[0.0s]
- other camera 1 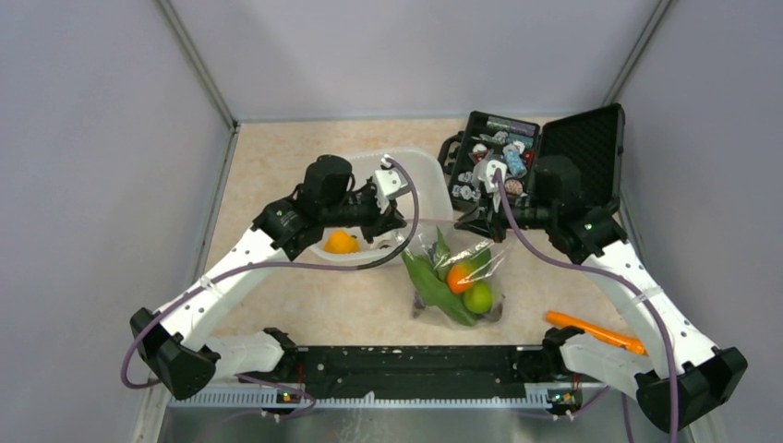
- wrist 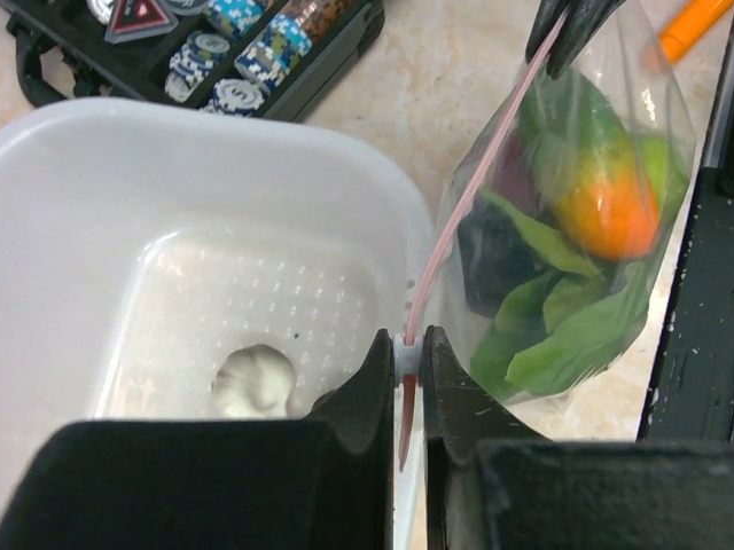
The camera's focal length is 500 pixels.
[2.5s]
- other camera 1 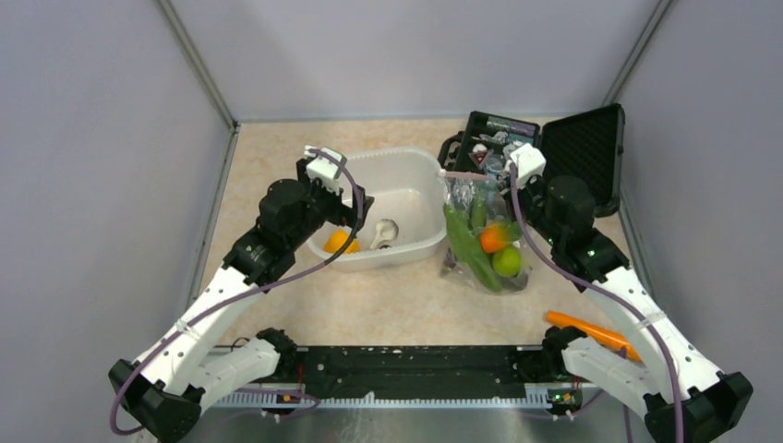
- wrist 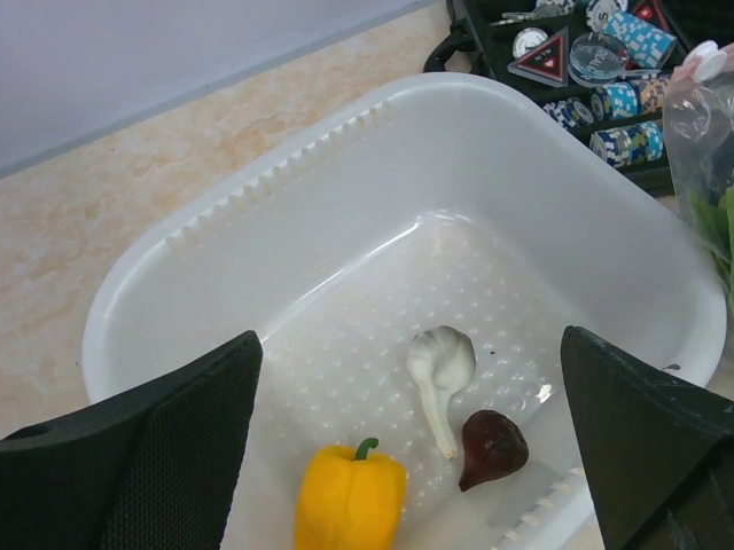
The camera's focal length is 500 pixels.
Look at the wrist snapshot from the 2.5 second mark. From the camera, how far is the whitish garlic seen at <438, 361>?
It's roughly 39.1 centimetres from the lens.

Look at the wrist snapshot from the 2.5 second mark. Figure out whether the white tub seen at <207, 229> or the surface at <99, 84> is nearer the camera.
Closer: the white tub seen at <207, 229>

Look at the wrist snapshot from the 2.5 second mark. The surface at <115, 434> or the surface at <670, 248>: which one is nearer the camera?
It's the surface at <115, 434>.

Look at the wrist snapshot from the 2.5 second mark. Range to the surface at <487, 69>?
49.9 centimetres, roughly.

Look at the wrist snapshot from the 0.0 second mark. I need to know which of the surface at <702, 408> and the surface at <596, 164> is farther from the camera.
It would be the surface at <702, 408>.

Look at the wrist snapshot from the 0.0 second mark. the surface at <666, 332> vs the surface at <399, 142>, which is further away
the surface at <399, 142>

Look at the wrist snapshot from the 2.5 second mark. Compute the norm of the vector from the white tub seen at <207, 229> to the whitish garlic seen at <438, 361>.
19.7 centimetres

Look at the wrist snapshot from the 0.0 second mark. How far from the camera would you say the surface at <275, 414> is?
Close to 38.2 centimetres.

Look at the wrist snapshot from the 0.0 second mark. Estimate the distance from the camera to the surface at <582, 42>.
The depth is 14.6 centimetres.

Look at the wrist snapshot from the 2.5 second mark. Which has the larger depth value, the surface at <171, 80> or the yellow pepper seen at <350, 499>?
The surface at <171, 80>, I'd say.

